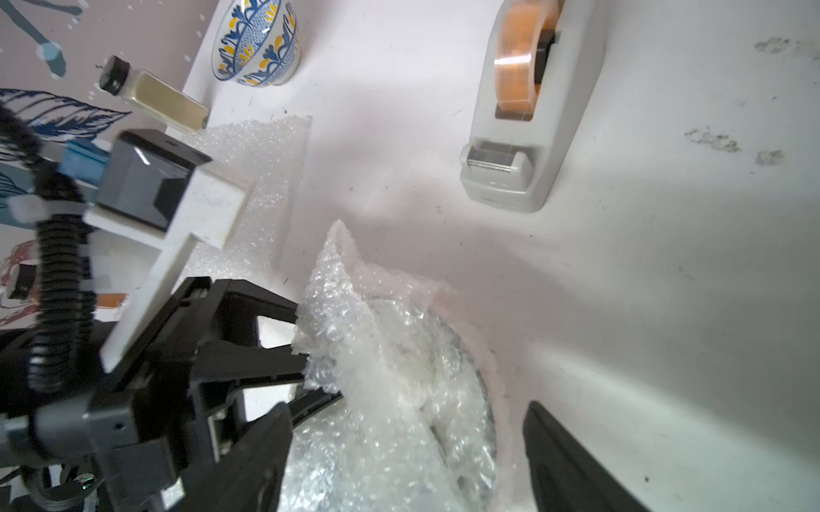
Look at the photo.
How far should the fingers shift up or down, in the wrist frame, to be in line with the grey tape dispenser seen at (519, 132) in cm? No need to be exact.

7 cm up

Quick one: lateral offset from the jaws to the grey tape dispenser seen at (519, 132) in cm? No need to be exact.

6 cm right

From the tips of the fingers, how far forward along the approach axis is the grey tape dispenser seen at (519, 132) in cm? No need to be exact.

~11 cm

